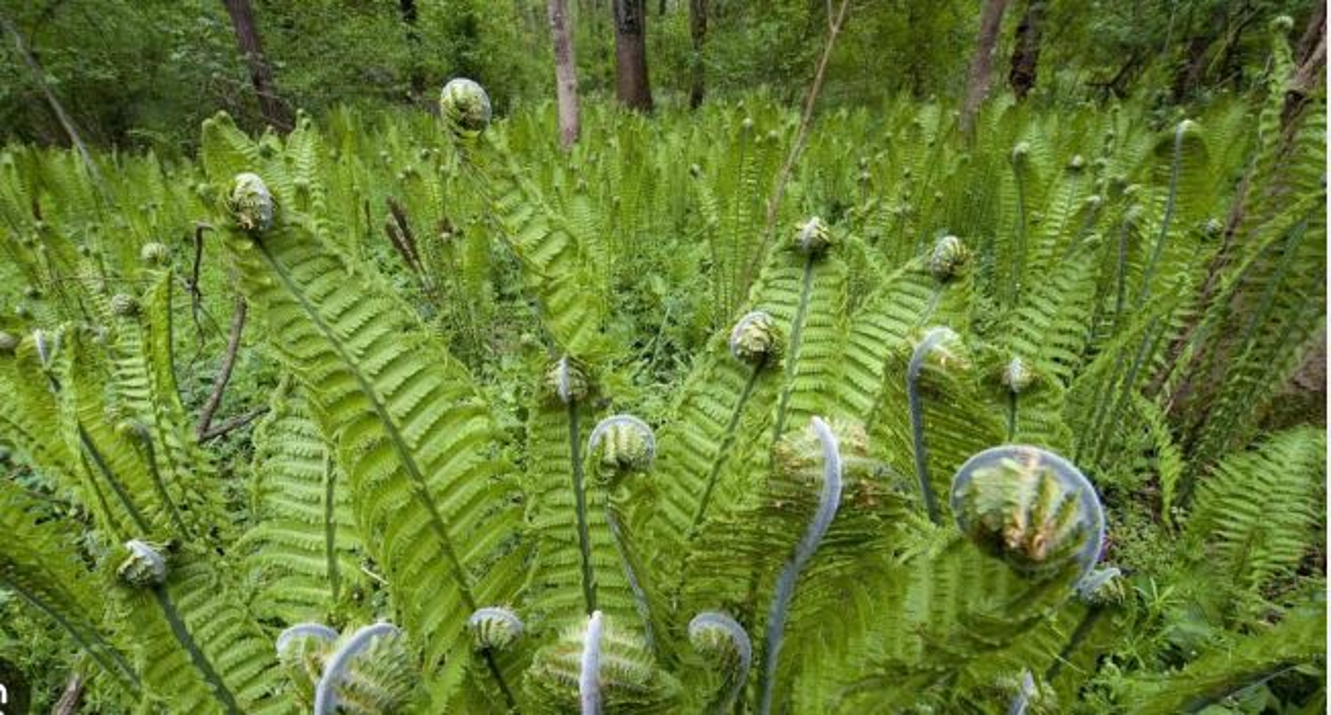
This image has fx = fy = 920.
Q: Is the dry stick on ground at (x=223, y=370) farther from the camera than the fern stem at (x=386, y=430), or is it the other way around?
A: The dry stick on ground.
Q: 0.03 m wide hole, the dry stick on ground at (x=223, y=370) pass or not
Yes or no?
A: Yes.
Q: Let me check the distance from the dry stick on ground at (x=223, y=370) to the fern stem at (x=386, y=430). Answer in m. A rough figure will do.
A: 0.8 m.
